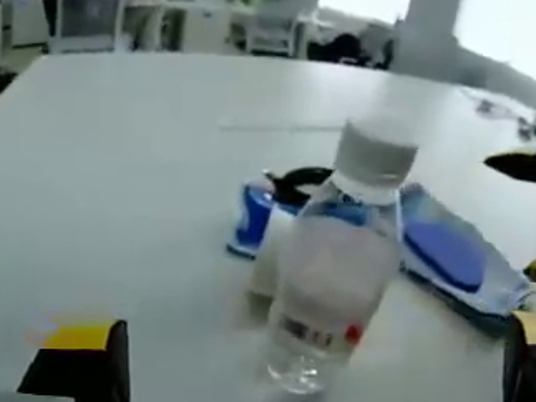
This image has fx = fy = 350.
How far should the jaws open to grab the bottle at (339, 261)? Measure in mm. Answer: Close to 53 mm.
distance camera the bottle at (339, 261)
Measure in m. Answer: Depth: 0.149 m.
